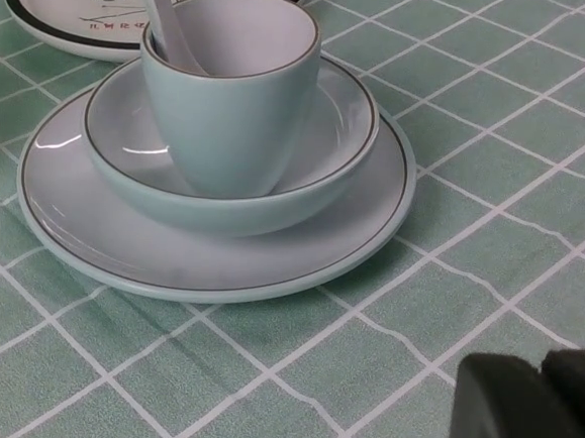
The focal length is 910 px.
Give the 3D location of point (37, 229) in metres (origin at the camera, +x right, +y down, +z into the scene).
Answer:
(-0.108, 0.005, 0.378)

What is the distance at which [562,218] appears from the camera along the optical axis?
0.429 m

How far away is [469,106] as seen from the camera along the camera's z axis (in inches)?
19.59

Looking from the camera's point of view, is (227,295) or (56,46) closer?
(227,295)

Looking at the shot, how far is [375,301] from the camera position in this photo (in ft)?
1.260

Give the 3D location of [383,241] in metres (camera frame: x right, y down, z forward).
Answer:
(0.037, 0.009, 0.382)

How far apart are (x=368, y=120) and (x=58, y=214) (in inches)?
5.58

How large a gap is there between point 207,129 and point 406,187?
98mm

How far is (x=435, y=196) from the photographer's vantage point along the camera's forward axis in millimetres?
439

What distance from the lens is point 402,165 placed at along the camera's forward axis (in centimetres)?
42.3

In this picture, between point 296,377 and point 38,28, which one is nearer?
point 296,377

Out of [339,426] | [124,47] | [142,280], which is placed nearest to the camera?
[339,426]

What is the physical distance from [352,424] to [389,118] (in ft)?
0.553

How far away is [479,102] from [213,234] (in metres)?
0.194

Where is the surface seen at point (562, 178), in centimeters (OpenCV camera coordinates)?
(12.6, -2.0, 45.2)

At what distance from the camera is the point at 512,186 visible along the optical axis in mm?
446

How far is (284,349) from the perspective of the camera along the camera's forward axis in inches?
14.26

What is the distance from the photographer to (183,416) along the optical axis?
13.17 inches

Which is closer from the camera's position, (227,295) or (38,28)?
(227,295)

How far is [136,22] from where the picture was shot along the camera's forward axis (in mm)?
546

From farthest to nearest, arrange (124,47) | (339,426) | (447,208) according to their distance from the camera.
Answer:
(124,47) → (447,208) → (339,426)

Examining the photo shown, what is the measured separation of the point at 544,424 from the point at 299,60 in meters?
0.267

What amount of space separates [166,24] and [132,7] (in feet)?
0.656
